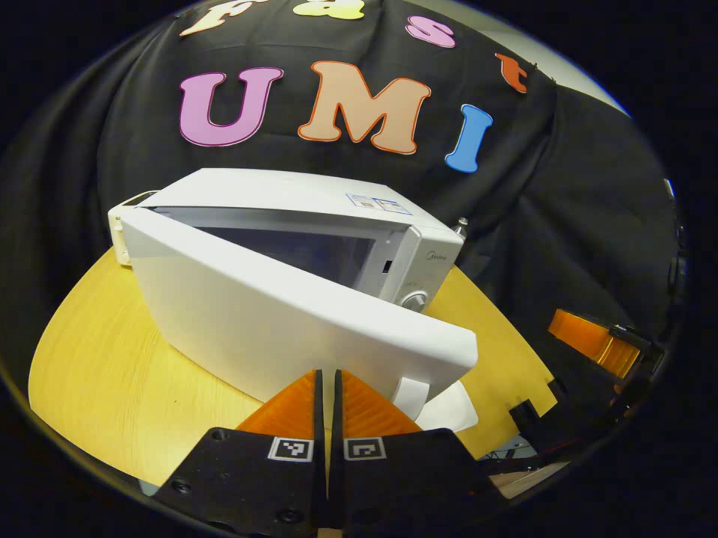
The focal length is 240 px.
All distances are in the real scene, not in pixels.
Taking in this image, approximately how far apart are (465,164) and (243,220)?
74.9cm

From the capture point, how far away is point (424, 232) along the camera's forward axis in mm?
270

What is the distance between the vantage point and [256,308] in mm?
138

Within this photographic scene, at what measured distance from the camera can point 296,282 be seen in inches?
5.32

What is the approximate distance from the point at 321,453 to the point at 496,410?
1.295 feet

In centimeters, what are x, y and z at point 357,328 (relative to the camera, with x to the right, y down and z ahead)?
(-0.1, 3.6, 12.3)

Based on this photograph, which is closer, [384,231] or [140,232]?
[140,232]

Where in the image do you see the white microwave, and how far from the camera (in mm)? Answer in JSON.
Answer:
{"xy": [315, 196], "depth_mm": 288}

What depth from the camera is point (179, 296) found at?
0.164 meters

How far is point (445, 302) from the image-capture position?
0.569m

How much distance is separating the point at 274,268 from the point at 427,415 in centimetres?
32.8

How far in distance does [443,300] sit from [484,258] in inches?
20.96

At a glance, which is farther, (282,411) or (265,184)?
(265,184)

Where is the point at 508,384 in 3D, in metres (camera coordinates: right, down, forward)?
(0.298, 0.245, 0.343)

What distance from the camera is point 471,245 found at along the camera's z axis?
2.941 ft

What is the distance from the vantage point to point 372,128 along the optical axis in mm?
550

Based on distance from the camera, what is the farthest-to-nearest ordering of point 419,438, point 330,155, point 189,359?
1. point 330,155
2. point 189,359
3. point 419,438

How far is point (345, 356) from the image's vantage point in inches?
5.41

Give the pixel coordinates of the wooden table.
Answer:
(98, 359)
